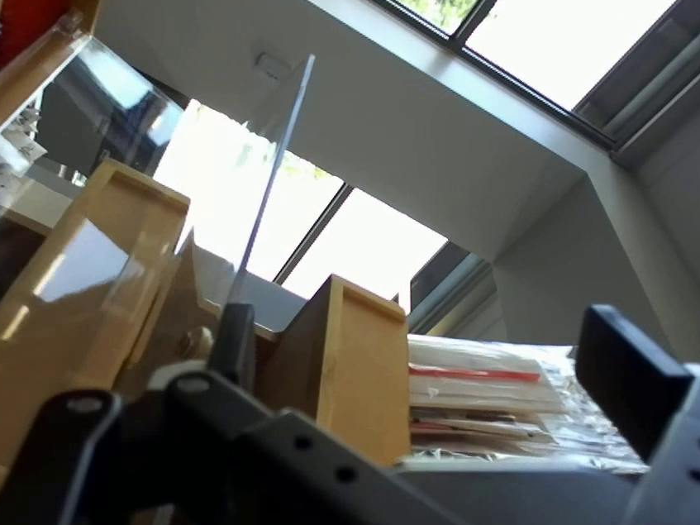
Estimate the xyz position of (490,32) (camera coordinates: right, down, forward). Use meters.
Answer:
(0.546, -0.904, 2.426)

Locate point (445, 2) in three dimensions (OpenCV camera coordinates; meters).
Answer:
(0.358, -0.993, 2.343)

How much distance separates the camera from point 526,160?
7.571 ft

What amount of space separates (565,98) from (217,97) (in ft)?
4.715

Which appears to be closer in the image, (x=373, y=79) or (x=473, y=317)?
(x=373, y=79)

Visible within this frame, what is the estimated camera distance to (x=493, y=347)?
0.358 metres

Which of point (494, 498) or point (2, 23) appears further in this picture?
point (2, 23)

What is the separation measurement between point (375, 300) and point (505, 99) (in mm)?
2195

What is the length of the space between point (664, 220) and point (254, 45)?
1.595 metres

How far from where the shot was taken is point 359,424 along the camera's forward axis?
0.894 ft

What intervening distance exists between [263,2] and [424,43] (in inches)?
25.49

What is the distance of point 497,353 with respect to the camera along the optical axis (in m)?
0.352

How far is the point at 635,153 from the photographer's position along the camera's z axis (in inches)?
99.05

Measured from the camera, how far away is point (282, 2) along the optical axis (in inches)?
78.49

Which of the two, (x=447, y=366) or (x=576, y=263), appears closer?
(x=447, y=366)

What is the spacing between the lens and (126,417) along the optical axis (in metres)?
0.111

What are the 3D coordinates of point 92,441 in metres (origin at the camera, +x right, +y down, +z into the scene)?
(-0.041, 0.029, 0.094)

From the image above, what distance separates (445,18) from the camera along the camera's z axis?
238.6 cm

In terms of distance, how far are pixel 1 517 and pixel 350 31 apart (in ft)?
6.978

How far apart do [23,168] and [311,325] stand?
22.9 centimetres

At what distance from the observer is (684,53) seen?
7.895ft

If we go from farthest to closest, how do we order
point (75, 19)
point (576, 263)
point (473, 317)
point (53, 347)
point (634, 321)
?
point (473, 317) → point (576, 263) → point (634, 321) → point (75, 19) → point (53, 347)

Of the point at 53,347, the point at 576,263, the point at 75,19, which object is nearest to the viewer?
the point at 53,347
